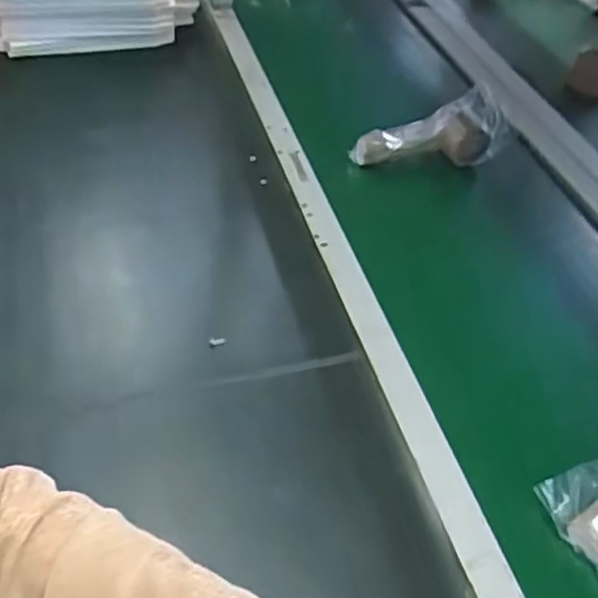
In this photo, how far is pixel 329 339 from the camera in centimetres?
58.5

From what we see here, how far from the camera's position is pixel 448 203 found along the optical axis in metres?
0.862

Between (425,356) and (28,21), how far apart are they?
65.9 centimetres

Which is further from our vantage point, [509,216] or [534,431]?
[534,431]

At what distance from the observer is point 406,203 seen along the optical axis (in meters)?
0.853

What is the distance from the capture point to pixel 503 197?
34.11 inches

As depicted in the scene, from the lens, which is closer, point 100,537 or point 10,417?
point 100,537

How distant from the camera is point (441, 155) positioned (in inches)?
31.72

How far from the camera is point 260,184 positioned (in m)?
0.770

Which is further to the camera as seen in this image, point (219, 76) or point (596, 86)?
point (596, 86)

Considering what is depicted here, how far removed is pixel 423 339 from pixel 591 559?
0.498 meters

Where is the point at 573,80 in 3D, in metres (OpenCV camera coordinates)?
(0.393, -0.313, 1.002)

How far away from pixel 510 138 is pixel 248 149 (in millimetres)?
306

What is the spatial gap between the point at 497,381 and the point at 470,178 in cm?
31.0

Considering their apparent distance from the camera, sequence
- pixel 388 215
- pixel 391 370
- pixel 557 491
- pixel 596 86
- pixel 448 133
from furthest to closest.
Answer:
pixel 596 86, pixel 388 215, pixel 448 133, pixel 391 370, pixel 557 491

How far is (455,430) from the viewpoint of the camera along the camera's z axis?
3.330 feet

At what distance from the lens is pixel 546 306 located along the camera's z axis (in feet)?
3.113

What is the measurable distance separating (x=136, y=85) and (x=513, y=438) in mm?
720

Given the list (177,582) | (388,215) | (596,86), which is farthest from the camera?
(596,86)

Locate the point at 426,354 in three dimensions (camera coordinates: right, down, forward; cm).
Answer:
(17.7, 7.7, 97.2)

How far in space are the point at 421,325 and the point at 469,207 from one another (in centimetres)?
17.9

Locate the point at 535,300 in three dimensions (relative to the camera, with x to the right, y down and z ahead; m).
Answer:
(0.319, 0.001, 0.946)

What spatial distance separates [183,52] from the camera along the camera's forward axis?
3.085 feet
